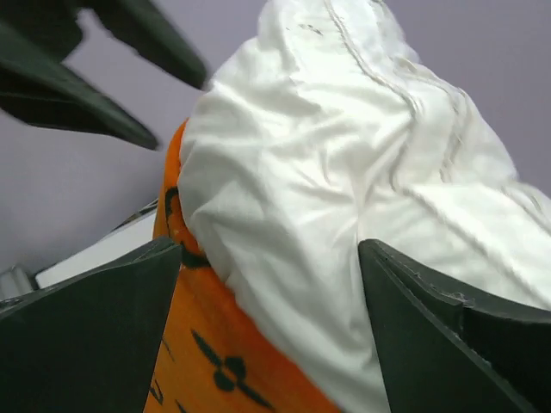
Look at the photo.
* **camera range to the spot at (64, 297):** 0.077 m
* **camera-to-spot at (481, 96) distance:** 0.575 m
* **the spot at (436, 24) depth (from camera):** 0.579 m
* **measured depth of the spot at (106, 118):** 0.137 m
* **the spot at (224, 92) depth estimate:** 0.144 m
